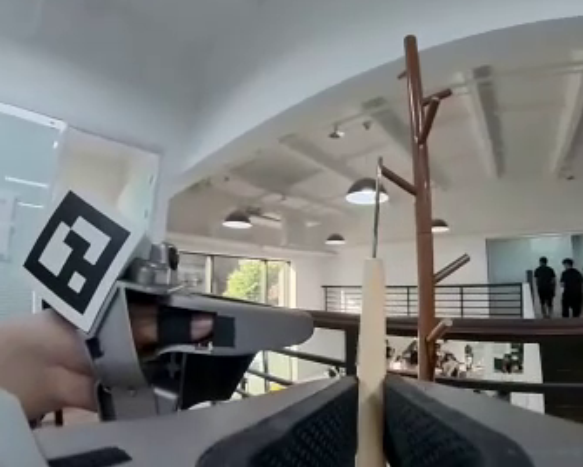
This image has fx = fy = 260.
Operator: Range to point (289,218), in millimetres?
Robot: 6869
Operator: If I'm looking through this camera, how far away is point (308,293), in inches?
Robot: 304.3
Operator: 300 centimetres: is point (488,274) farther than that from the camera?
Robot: Yep.
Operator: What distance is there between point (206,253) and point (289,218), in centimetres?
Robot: 218.6
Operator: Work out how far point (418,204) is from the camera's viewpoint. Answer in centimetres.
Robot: 46.0
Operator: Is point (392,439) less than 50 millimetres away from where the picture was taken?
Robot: Nope.
